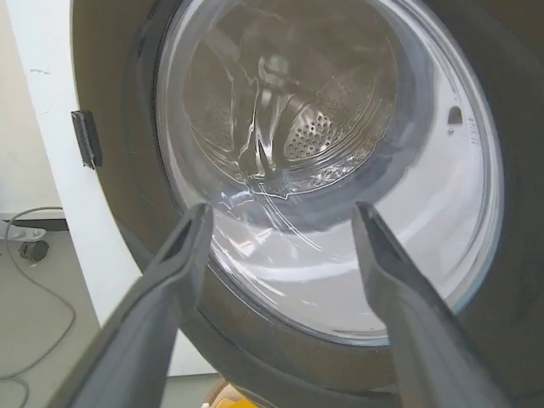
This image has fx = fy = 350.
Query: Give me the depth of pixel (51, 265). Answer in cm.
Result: About 93.5 cm
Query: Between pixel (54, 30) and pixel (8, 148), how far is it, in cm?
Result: About 74.9 cm
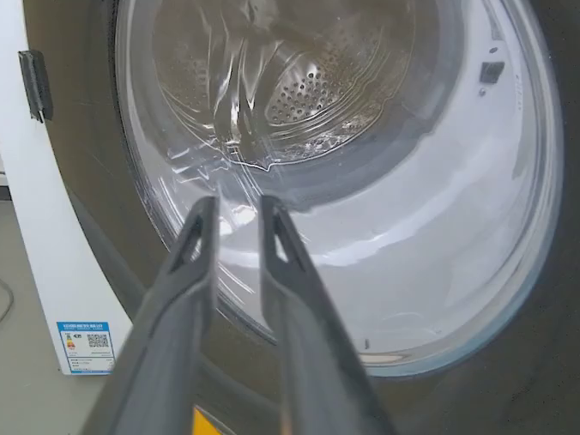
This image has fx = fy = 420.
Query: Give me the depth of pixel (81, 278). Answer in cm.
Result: About 49.7 cm
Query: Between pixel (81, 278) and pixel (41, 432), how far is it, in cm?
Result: About 24.2 cm
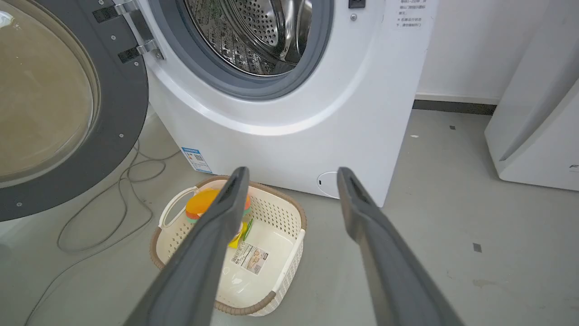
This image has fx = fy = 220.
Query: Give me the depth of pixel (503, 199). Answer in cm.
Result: About 55.9 cm
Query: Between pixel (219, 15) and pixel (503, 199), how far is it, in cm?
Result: About 88.2 cm
